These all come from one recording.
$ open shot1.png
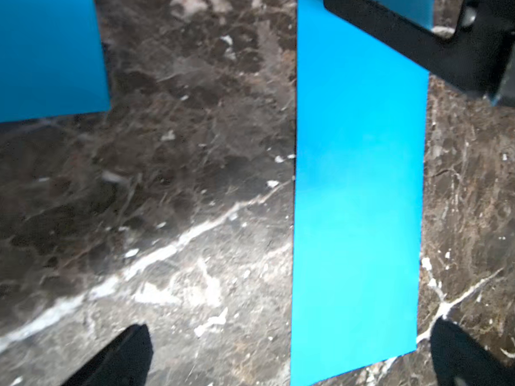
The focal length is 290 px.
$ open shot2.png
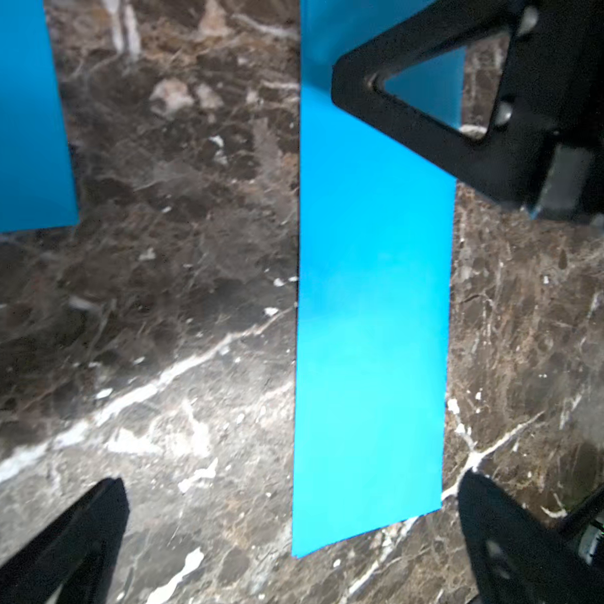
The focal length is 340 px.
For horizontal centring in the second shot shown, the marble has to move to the right.
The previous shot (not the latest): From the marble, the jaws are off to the right as seen in the photo.
